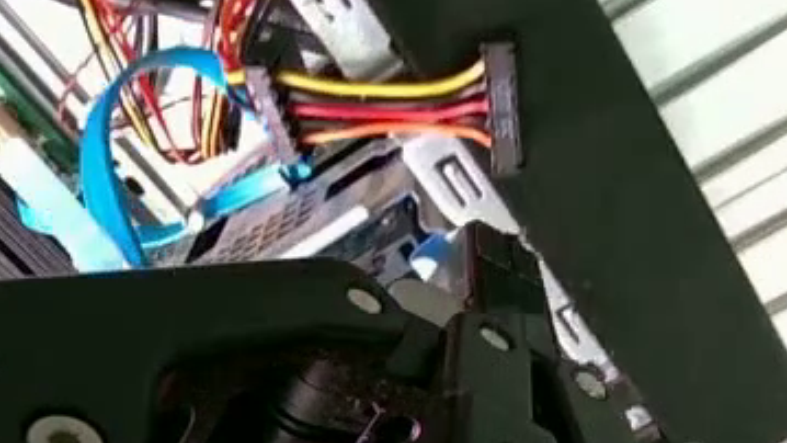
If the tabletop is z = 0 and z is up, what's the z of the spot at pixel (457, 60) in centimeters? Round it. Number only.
17
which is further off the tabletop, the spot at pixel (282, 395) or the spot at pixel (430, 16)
spot at pixel (282, 395)
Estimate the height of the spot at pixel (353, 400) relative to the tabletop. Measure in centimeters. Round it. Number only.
25
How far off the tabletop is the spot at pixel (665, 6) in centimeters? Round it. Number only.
0
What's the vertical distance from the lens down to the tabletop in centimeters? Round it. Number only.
34
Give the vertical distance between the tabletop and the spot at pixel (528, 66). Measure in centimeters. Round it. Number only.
17
